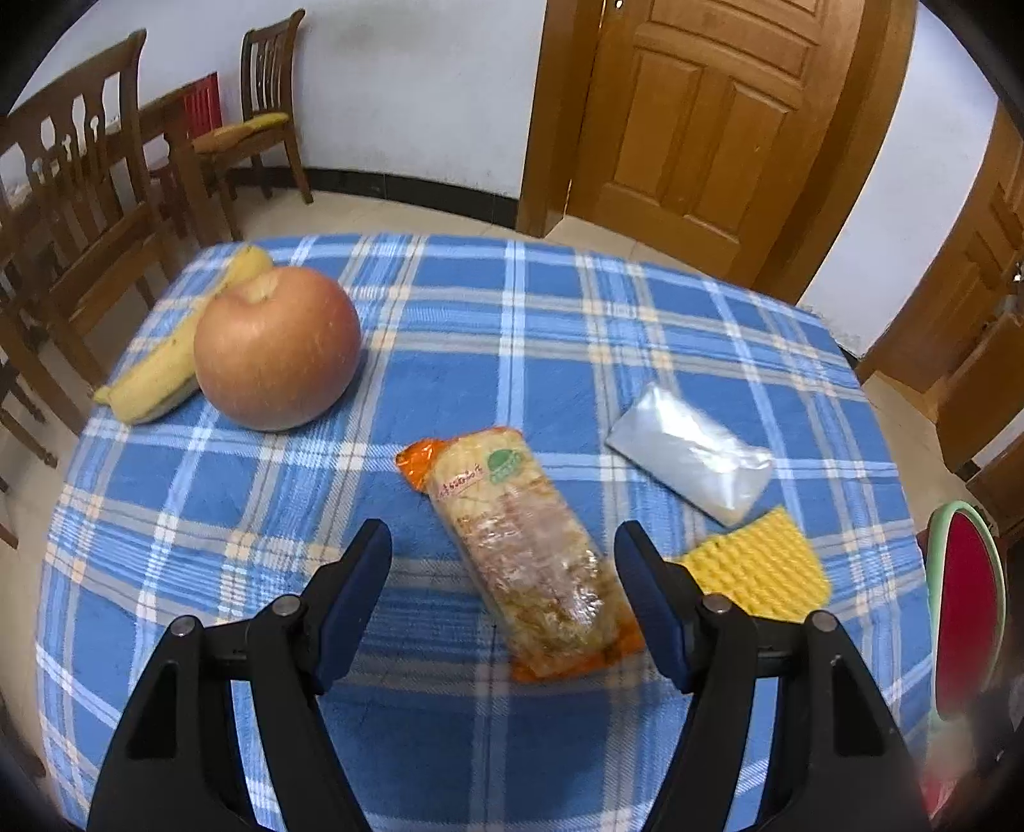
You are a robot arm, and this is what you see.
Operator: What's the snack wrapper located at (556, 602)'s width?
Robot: 1.6 inches
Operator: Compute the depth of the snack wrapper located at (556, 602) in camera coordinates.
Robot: 4.5 inches
